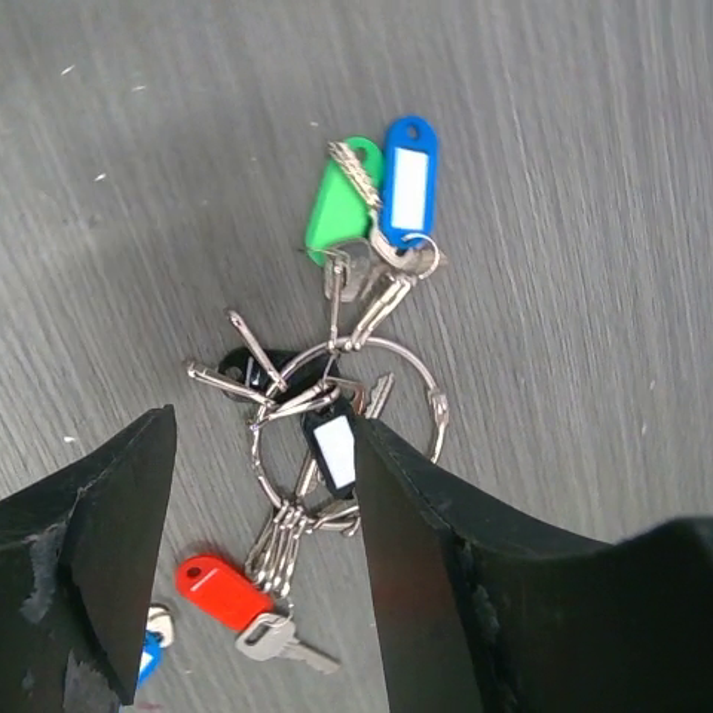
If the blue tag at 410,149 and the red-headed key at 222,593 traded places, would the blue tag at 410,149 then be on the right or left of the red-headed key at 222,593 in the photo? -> left
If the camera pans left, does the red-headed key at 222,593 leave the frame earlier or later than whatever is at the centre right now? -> later
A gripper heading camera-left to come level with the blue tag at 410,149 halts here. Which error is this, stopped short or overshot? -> overshot
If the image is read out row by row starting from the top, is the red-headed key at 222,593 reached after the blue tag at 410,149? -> yes
